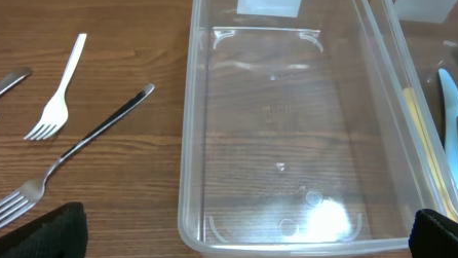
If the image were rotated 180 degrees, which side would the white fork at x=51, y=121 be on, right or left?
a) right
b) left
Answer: a)
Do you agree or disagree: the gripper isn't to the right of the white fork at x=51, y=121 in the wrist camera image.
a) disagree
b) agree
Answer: a)
